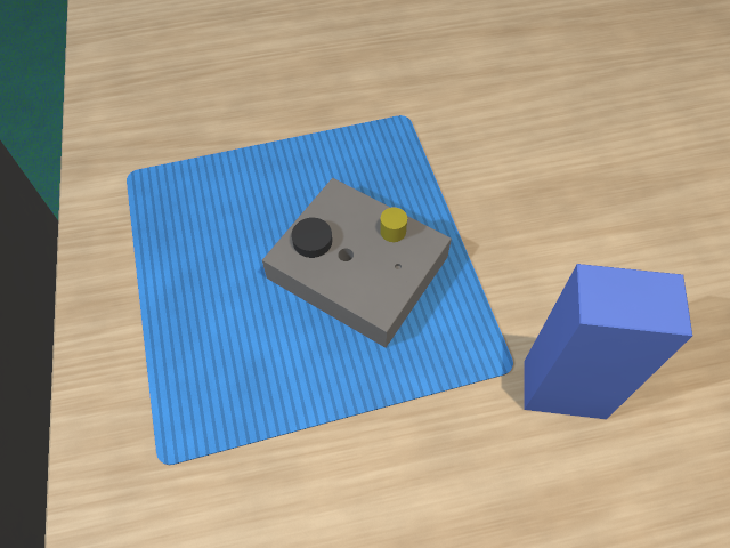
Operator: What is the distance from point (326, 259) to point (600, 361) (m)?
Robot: 0.239
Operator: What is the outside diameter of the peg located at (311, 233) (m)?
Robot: 0.035
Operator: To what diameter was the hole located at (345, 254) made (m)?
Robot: 0.014
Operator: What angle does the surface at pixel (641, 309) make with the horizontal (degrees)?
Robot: 0
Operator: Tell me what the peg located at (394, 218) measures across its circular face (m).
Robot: 0.023
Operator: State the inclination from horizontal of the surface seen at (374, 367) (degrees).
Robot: 0
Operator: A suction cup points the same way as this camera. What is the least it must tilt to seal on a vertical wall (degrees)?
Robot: 59
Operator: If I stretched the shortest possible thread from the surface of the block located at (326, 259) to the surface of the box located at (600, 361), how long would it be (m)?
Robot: 0.104
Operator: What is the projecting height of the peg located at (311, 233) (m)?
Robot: 0.011
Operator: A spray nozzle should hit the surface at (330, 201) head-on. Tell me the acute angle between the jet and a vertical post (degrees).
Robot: 0
